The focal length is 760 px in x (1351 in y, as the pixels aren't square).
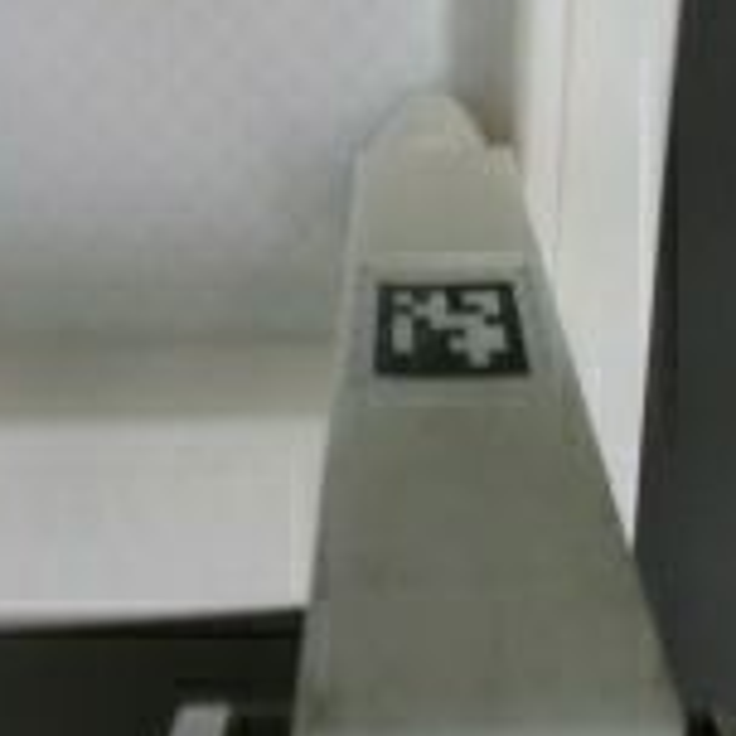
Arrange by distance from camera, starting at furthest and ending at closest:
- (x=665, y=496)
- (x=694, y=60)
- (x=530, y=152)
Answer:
(x=665, y=496) → (x=694, y=60) → (x=530, y=152)

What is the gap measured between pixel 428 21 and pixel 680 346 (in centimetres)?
8.1

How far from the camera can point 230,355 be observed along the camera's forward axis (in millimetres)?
190

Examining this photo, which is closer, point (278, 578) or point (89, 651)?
point (278, 578)

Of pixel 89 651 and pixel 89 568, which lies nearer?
pixel 89 568

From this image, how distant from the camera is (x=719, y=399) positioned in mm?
197

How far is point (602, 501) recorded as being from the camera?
0.259ft

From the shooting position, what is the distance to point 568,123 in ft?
0.508

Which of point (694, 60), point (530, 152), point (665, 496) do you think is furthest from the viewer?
point (665, 496)

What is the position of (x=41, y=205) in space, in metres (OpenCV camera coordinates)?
(-0.078, -0.022, 0.188)

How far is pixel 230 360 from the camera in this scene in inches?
7.42

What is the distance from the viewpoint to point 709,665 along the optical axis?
21.5 centimetres

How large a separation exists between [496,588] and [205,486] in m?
0.113

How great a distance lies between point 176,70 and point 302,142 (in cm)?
3.0

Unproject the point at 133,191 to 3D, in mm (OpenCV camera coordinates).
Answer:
(-56, -24, 187)

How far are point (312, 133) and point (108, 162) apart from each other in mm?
48

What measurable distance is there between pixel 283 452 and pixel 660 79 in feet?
0.300

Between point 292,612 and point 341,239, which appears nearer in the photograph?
point 341,239

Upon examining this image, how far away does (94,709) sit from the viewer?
220 millimetres

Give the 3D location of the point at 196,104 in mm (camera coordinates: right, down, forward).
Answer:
(-40, -35, 183)

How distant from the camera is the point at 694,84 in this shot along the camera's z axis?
0.589 ft

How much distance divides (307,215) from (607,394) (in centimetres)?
7.5

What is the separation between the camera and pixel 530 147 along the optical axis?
6.19 inches
